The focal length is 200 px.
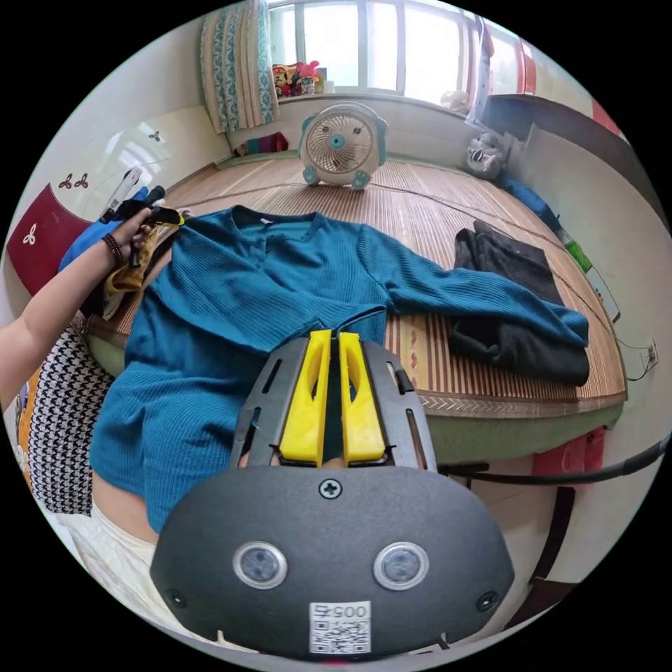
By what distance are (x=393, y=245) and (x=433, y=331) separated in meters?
0.177

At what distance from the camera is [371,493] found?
43 millimetres

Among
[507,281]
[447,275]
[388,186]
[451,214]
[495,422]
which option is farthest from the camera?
[388,186]

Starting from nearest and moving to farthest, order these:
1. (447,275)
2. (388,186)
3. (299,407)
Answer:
1. (299,407)
2. (447,275)
3. (388,186)

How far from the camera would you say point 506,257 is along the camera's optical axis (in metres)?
0.276

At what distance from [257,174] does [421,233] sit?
83.2 cm

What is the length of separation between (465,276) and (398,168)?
86.0 centimetres

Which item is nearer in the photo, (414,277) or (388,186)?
(414,277)

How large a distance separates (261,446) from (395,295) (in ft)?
0.835

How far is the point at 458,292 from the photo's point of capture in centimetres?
24.7

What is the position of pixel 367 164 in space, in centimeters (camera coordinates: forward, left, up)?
(43.0, -8.2, 50.5)

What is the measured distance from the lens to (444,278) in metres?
0.287

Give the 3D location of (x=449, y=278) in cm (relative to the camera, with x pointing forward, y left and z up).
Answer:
(27.7, -17.7, 9.7)

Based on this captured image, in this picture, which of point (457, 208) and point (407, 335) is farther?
point (457, 208)

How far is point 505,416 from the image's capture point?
7.36 inches

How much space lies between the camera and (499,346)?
0.192 meters

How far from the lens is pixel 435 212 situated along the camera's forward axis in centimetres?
42.4

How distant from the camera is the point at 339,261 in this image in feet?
1.039

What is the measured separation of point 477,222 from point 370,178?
1.122 ft

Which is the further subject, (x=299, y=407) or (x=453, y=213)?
(x=453, y=213)

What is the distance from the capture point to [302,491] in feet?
0.142

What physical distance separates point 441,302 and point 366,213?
0.314m

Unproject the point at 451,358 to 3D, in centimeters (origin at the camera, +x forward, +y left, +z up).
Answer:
(23.2, -14.8, -2.5)
